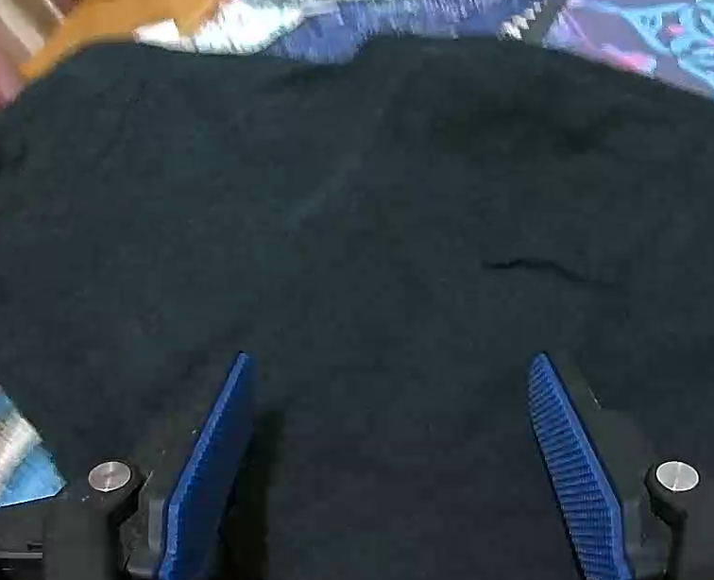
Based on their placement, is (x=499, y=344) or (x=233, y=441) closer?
(x=233, y=441)

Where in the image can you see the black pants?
[453, 257]

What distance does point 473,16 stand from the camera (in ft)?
1.14

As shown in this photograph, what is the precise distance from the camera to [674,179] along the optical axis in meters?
0.15

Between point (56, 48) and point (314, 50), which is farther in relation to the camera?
point (56, 48)

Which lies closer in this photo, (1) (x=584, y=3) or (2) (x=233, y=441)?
(2) (x=233, y=441)

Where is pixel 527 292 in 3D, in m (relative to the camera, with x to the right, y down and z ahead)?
(0.045, 0.001, 0.151)

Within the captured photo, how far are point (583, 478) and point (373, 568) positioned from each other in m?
0.05

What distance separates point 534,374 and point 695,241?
7.0 cm

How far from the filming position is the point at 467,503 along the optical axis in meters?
0.12

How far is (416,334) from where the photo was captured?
15.3cm

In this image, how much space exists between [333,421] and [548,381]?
0.06 meters

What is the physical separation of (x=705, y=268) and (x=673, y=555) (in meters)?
0.10

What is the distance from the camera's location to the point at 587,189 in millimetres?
160

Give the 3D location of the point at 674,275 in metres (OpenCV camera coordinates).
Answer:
(0.083, -0.002, 0.138)

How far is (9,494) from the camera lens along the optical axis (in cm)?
19.2

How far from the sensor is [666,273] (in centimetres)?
13.9

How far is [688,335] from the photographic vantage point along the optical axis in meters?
0.13
